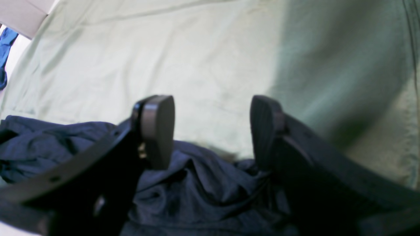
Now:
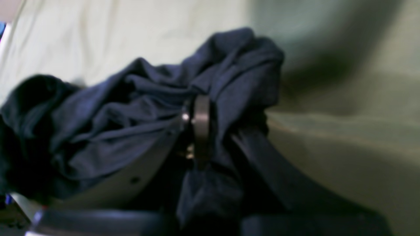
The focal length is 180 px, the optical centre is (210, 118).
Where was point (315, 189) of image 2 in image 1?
on the gripper
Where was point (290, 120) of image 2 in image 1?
hidden
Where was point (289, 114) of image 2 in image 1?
hidden
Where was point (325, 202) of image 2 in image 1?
on the gripper
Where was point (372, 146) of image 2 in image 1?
hidden
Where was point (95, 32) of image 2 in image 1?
[137, 81]
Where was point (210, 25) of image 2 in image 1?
[239, 103]
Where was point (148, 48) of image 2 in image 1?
[186, 107]
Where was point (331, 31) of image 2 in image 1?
[324, 131]
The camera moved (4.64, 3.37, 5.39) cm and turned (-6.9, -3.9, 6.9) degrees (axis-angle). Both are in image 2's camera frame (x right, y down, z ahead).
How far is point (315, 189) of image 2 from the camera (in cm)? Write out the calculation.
In image 1: it moves with the camera, so can't triangulate
Depth by eye ~ 5.5 cm
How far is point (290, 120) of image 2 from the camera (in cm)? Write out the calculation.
In image 1: hidden, so can't triangulate
Depth by eye ~ 11.9 cm
